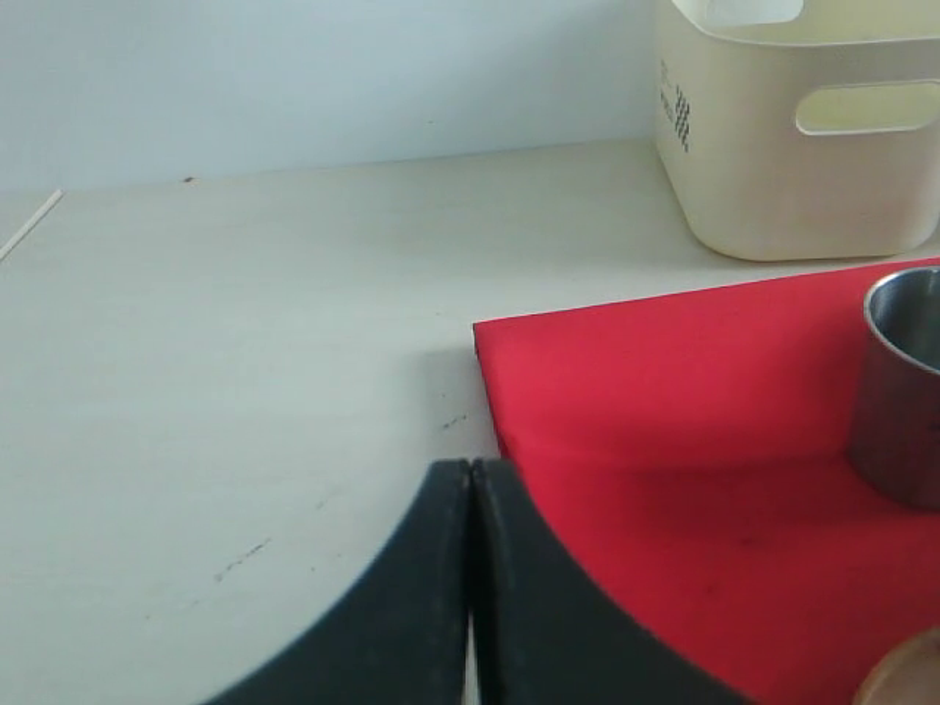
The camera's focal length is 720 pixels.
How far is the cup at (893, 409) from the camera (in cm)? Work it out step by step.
Real span ≈ 9.3 cm
Endpoints: (893, 273), (893, 498)
Span in pixels = 498 − 273 = 225 px
Distance = focal length × real span / span in pixels = 720 × 9.3 / 225 = 29.8 cm
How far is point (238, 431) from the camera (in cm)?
38.9
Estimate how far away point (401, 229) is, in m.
0.561
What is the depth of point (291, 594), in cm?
30.4
